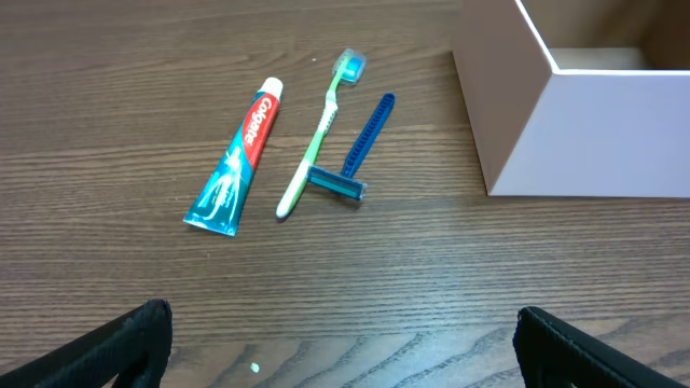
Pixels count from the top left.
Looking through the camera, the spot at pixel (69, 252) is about 9 inches away.
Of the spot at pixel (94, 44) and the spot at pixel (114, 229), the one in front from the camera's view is the spot at pixel (114, 229).
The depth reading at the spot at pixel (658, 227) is 9 inches.
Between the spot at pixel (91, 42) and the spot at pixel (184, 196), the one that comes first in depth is the spot at pixel (184, 196).
